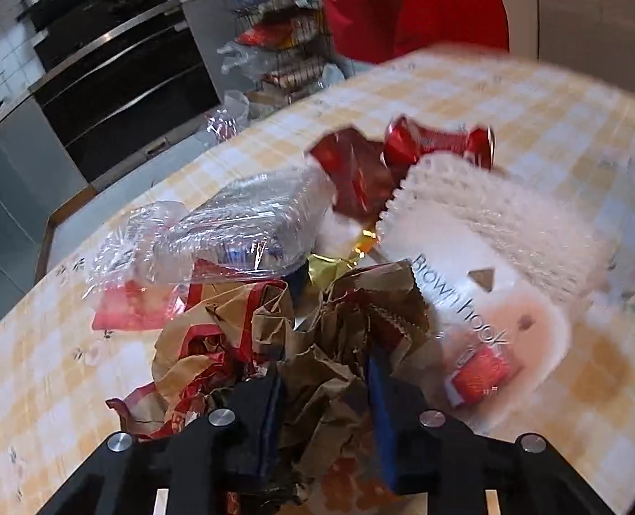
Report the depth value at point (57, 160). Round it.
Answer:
56in
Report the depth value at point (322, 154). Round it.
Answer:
11in
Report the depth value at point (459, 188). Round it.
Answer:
6in
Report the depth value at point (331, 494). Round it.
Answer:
6in
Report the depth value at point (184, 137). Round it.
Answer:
71in
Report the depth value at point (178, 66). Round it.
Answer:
60in
